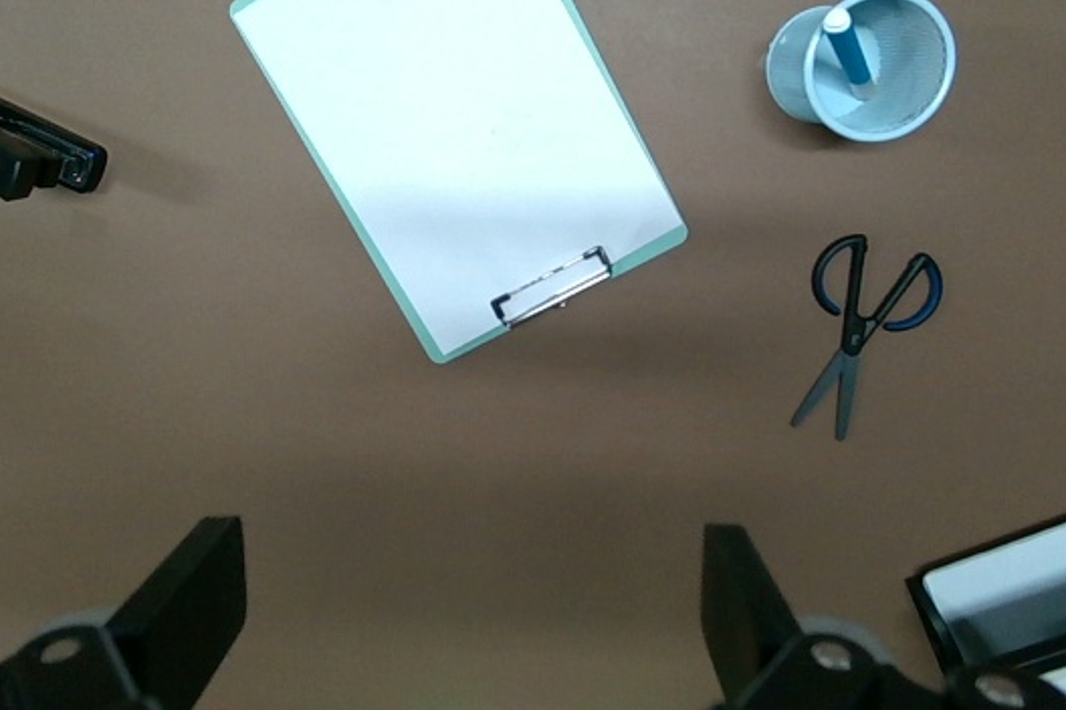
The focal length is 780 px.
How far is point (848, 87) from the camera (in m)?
0.552
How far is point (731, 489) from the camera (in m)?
0.627
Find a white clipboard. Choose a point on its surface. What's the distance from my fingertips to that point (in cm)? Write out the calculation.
Where the fingertips would meet: at (480, 541), depth ≈ 16.4 cm
White clipboard: at (427, 53), depth ≈ 56.4 cm
Ahead = object depth - fingertip depth = 56.4 - 16.4 = 40.0 cm
Right of the fingertips ≈ -6.5 cm
Down from the fingertips ≈ -20.8 cm
Straight-line distance = sqrt(ahead^2 + right^2 + down^2) = sqrt(40.0^2 + (-6.5)^2 + (-20.8)^2) = 45.6 cm
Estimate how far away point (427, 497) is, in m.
0.639
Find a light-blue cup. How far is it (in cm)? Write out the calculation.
Location: (897, 33)
Opposite edges: (775, 99), (953, 40)
Size in pixels = sqrt((953 - 775)^2 + (99 - 40)^2) = 188 px
Physical size ≈ 11.5 cm
Distance from the camera = focal length * physical size / size in pixels = 780 * 11.5 / 188 = 47.7 cm
